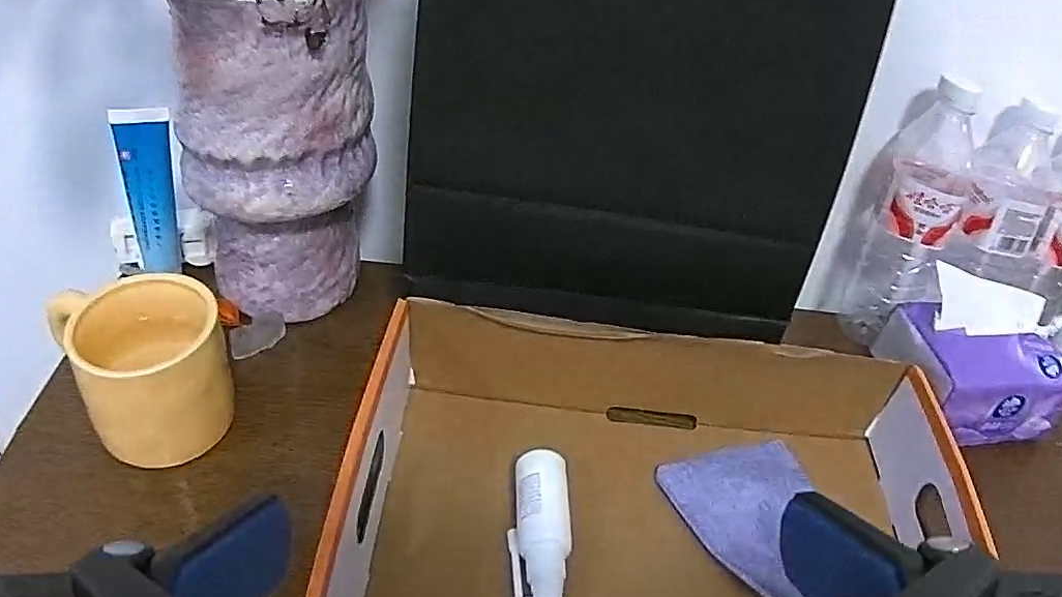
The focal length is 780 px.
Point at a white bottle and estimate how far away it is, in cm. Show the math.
Location: (541, 538)
Endpoints: (507, 533), (570, 533)
Size in the image = 570 - 507 = 63 px
Actual size ≈ 3.4 cm
Distance = focal length × actual size / size in the image = 780 × 3.4 / 63 = 42.1 cm
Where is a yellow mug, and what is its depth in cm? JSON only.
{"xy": [139, 380], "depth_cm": 37.5}
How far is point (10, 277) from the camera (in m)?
0.669
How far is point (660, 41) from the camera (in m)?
0.393
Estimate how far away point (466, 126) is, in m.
0.428
